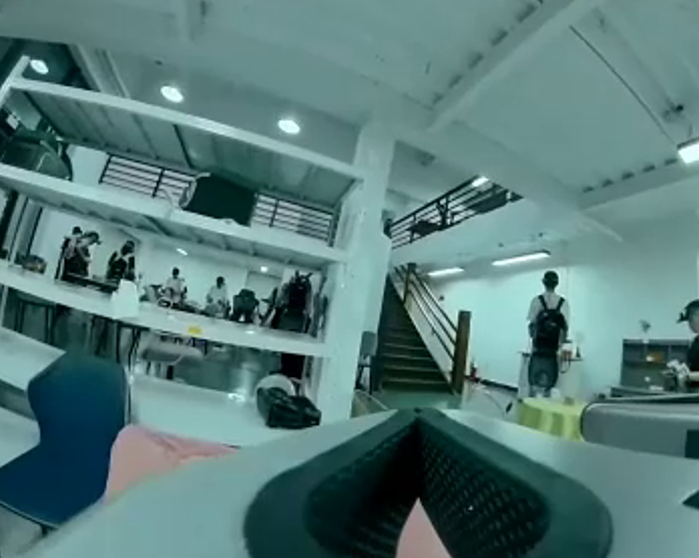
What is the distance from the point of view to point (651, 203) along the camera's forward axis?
7.146 ft

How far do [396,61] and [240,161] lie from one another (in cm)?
122.0

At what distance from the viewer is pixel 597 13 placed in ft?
2.89

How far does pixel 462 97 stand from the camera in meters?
1.65

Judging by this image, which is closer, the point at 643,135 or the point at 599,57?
the point at 599,57

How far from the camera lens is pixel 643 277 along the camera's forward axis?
248.0 cm

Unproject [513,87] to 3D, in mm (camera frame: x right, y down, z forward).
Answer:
(1058, -1311, 1618)

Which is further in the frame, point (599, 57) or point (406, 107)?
point (406, 107)

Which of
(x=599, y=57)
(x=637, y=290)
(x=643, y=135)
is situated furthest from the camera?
(x=637, y=290)

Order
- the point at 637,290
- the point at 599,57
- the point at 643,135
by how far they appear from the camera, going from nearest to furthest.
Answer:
the point at 599,57 < the point at 643,135 < the point at 637,290

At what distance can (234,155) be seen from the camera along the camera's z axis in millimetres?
1418

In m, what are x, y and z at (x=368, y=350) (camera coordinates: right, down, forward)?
(0.183, 0.732, 3.080)

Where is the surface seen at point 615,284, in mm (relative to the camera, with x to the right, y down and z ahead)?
(3191, 106, 2803)

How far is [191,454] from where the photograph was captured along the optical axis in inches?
20.95

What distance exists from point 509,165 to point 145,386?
3011 millimetres

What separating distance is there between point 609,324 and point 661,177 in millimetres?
1889

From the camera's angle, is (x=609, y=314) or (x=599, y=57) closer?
(x=599, y=57)

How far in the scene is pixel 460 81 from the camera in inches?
66.20

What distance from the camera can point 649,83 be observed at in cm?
107.8

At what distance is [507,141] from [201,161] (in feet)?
7.51

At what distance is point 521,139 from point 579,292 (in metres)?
2.39

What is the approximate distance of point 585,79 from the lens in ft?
4.28

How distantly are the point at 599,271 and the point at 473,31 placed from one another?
130.63 inches
